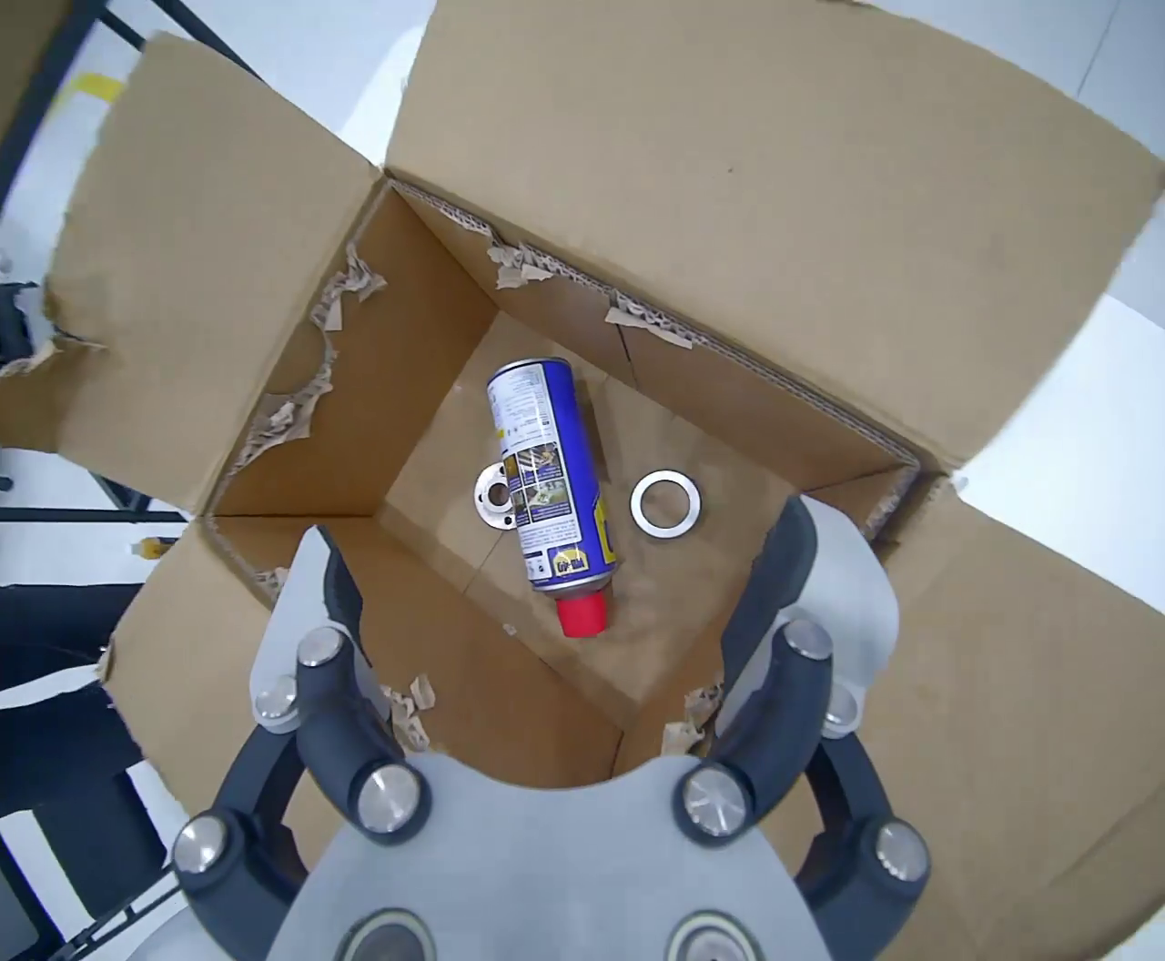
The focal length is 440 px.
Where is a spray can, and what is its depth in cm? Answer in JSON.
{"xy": [552, 474], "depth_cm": 29.2}
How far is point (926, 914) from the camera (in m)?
0.138
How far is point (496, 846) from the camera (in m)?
0.054
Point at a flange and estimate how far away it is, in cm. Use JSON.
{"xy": [491, 497], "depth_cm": 37.1}
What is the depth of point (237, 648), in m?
0.234
